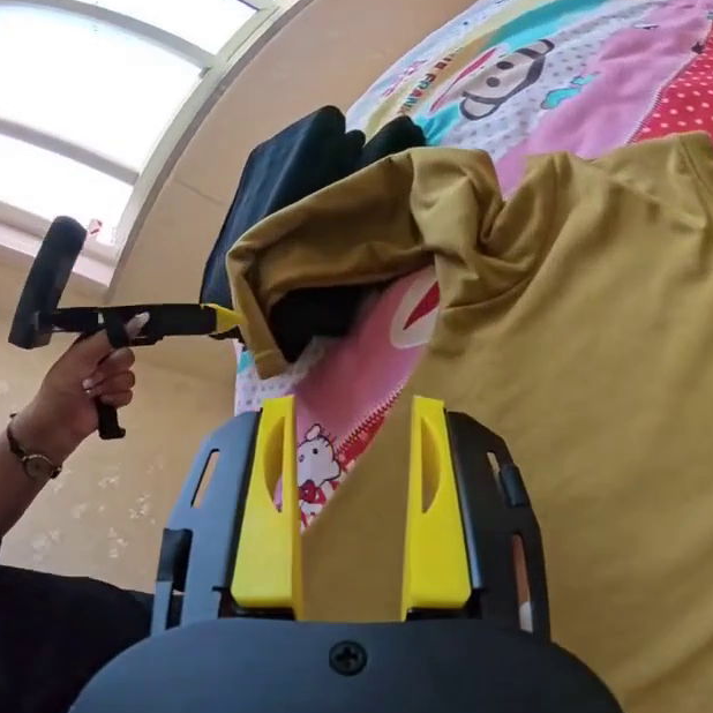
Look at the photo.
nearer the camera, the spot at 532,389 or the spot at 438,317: The spot at 532,389
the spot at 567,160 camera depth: 19.9 centimetres
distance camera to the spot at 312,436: 30.4 centimetres
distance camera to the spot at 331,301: 33.1 centimetres
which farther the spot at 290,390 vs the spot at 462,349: The spot at 290,390
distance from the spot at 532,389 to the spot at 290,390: 25.6 centimetres
